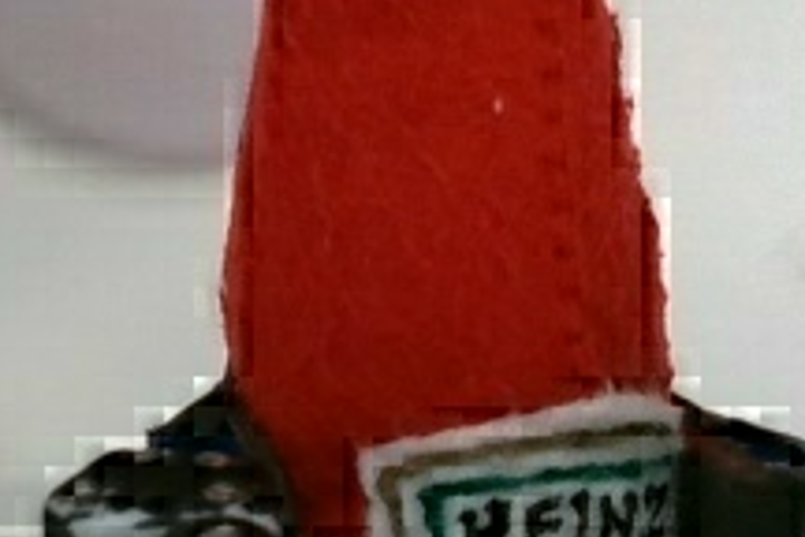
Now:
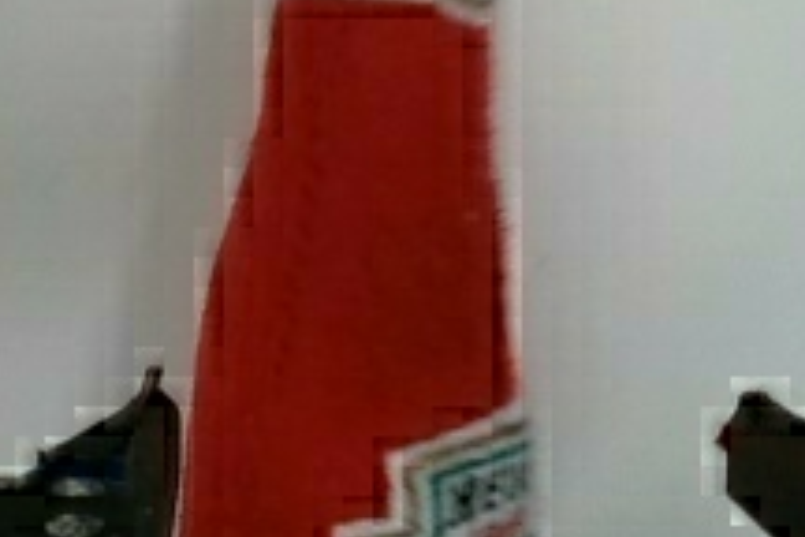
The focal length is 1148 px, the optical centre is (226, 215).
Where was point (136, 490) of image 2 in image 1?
on the gripper
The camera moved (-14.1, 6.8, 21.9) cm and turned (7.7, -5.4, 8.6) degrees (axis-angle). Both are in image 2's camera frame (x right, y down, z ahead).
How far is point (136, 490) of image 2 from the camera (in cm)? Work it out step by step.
Match in image 1: it moves with the camera, so can't triangulate
Depth: about 12.4 cm
